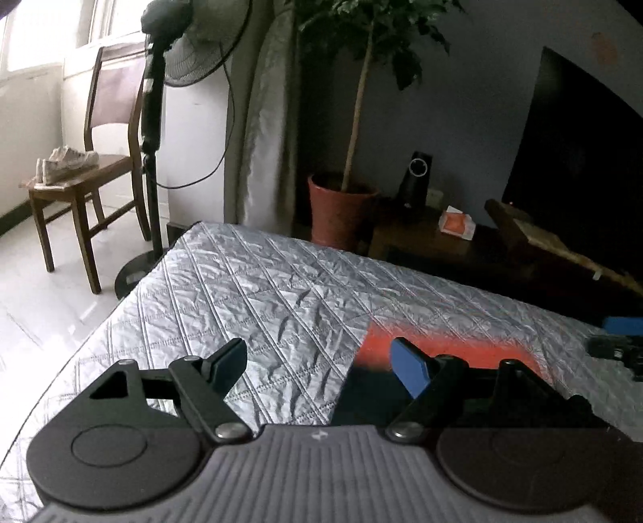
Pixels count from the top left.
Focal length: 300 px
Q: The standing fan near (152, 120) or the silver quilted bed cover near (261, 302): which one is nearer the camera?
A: Looks like the silver quilted bed cover.
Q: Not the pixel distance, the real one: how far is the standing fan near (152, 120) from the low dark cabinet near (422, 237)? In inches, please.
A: That's roughly 34.5 in.
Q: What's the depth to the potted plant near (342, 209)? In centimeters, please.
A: 88.2 cm or so.
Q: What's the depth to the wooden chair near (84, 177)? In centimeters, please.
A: That's 67.6 cm.
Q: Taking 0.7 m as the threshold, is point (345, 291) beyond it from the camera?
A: no
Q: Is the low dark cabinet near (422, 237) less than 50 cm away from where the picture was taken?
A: no
